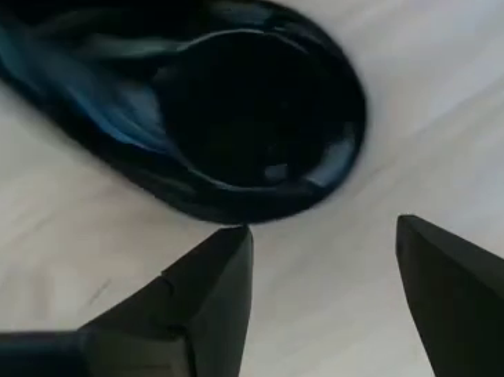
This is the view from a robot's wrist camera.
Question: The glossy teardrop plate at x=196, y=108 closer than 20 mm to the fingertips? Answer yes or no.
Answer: No

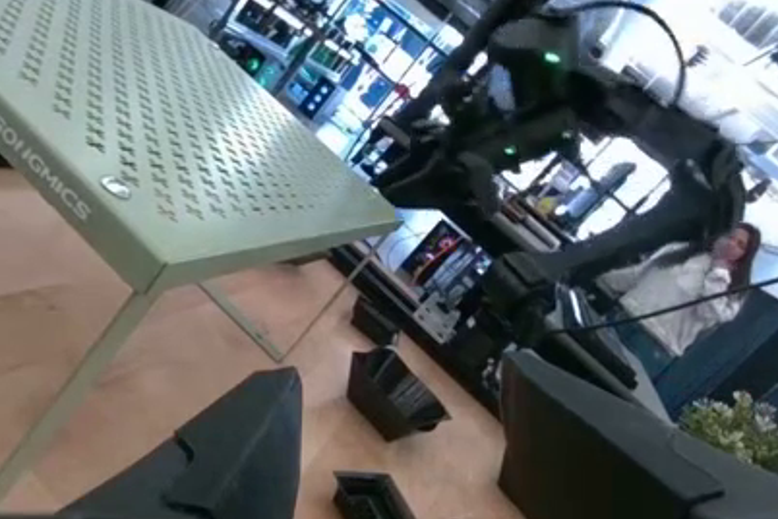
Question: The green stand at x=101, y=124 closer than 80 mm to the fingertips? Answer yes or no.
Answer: No

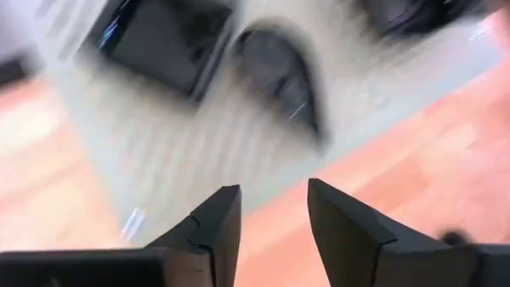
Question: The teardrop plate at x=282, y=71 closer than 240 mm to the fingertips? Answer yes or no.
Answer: Yes

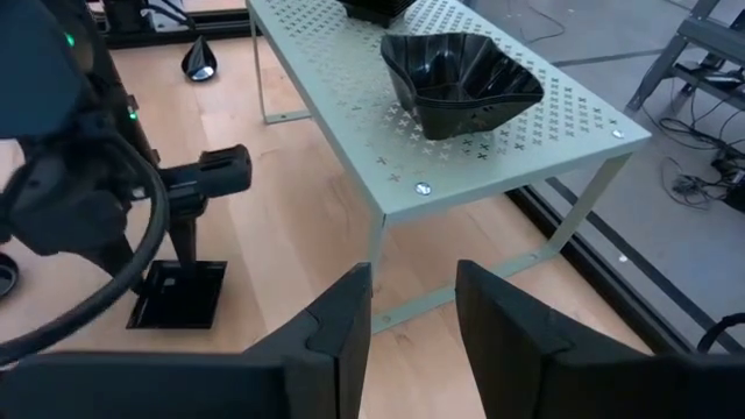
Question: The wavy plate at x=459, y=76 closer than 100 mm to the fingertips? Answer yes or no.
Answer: No

